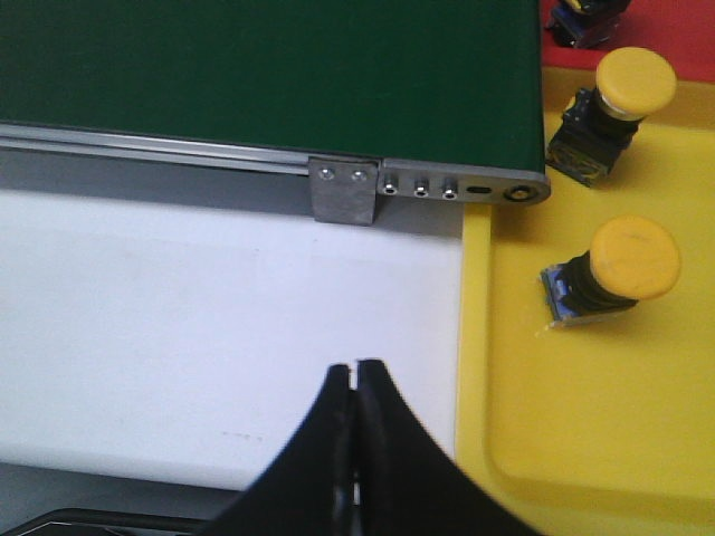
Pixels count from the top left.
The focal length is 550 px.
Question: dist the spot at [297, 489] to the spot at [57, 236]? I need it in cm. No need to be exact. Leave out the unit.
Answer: 29

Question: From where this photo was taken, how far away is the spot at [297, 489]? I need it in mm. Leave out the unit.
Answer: 70

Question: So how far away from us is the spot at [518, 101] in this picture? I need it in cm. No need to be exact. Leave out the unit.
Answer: 27

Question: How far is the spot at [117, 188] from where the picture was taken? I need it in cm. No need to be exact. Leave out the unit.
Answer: 32

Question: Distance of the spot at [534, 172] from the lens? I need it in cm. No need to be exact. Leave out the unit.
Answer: 25

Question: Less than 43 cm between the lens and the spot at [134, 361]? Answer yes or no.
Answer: Yes

